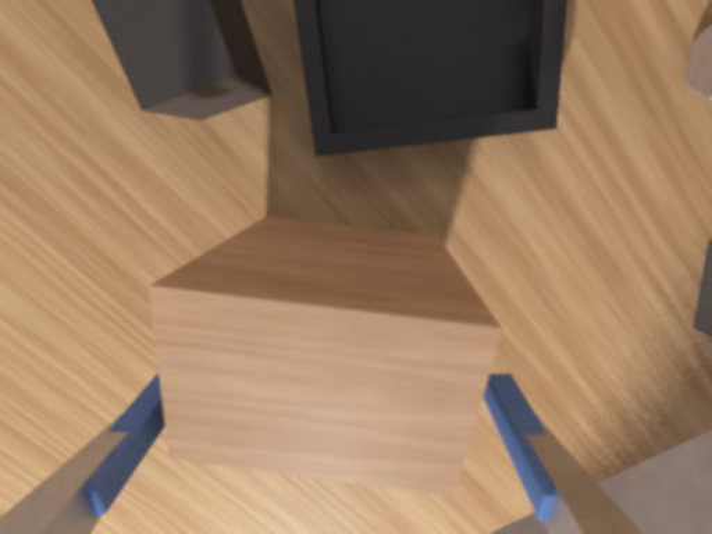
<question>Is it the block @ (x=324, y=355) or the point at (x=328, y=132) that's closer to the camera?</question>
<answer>the block @ (x=324, y=355)</answer>
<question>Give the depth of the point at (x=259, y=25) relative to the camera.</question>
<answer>12.1 cm</answer>
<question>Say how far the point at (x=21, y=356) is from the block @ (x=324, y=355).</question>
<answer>20.7 cm</answer>
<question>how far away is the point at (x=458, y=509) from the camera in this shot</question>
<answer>19.8 cm</answer>
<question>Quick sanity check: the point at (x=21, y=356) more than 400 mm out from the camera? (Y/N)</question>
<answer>N</answer>
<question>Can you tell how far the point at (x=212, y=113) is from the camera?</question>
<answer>12.8 cm</answer>
